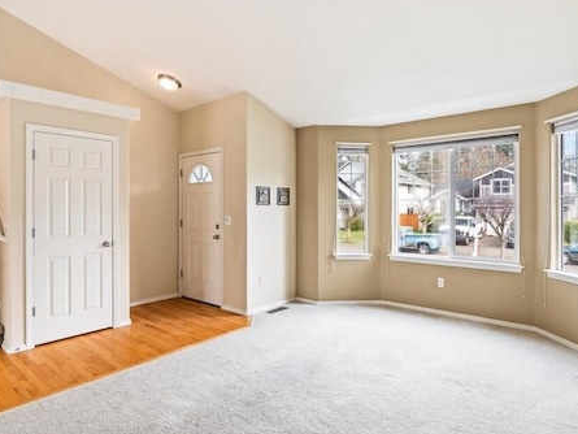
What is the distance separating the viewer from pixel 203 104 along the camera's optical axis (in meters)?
5.18

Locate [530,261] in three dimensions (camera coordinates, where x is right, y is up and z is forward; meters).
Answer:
(2.57, -0.47, 3.98)

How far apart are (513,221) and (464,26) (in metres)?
2.23

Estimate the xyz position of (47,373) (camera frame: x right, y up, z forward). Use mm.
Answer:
(-1885, -1224, 3132)

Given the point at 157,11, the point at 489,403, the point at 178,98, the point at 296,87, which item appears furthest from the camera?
the point at 178,98

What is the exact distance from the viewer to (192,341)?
12.5 ft

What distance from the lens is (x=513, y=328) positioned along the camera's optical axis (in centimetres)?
404

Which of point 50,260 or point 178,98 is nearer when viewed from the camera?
point 50,260

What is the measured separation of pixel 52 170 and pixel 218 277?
2189mm

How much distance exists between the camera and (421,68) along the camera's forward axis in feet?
11.5

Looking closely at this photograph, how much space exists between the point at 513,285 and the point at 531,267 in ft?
0.88

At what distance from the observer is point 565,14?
2590 millimetres

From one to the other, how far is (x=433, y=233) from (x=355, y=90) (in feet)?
6.56

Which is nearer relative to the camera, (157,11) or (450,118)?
(157,11)

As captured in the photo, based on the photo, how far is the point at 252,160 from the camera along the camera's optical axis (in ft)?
15.2

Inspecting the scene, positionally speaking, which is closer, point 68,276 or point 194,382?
point 194,382

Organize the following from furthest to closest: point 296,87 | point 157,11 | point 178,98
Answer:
1. point 178,98
2. point 296,87
3. point 157,11

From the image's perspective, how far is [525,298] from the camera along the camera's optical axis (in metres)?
4.00

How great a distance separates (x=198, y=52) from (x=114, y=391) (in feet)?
10.5

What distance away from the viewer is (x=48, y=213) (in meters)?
3.79

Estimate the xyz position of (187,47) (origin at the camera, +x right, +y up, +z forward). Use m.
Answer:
(-1.03, 1.74, 3.97)

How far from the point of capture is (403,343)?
12.0ft

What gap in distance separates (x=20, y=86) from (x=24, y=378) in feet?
8.11
